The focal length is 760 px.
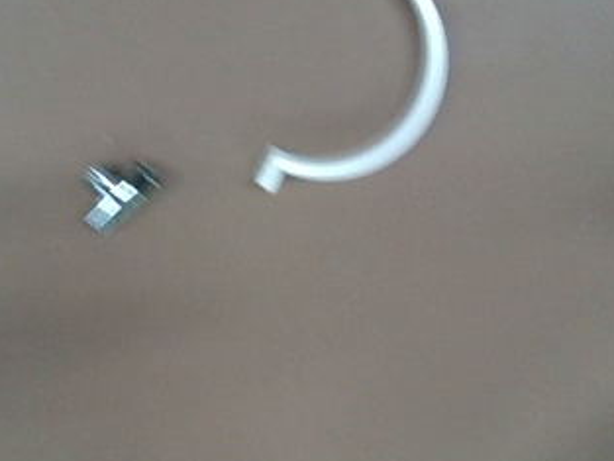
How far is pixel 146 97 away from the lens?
1.733 feet

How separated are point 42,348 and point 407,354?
0.28 metres

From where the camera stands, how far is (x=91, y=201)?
54.7 cm

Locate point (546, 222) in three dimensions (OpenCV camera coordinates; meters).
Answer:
(0.177, -0.006, 0.579)

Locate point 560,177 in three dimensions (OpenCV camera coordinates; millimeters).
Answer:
(184, -39, 570)

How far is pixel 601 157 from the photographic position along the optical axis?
0.57 meters

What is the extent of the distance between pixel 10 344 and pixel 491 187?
0.38 metres

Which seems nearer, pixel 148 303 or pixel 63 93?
pixel 63 93

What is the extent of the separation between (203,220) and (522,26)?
26.4 centimetres

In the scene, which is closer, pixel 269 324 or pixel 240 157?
pixel 240 157

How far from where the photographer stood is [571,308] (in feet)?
1.98

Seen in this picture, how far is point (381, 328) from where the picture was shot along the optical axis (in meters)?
0.59

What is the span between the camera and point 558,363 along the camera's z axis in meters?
0.61

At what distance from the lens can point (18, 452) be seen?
0.60 m

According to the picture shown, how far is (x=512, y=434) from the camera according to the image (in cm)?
63.1

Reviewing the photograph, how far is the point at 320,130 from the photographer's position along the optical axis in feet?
1.79

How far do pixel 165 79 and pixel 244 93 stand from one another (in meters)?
0.06

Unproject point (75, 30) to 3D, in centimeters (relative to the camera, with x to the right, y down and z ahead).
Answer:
(-16.0, -13.8, 51.1)

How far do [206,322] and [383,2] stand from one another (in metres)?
0.27

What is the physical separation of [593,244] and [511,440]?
0.570ft
